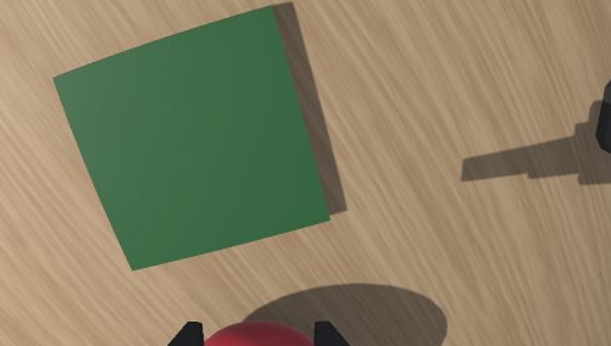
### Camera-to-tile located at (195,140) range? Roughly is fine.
Depth: 7 inches.

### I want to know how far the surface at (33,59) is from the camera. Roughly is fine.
Approximately 6 inches.

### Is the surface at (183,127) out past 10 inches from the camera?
No.

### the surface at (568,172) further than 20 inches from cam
No.

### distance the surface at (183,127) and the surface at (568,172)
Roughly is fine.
Best guess: 7 inches.

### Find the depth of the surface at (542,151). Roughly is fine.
The camera is 8 inches from the surface at (542,151).

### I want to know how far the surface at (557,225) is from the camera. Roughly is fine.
That's 8 inches.

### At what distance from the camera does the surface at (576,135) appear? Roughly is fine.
Depth: 8 inches.

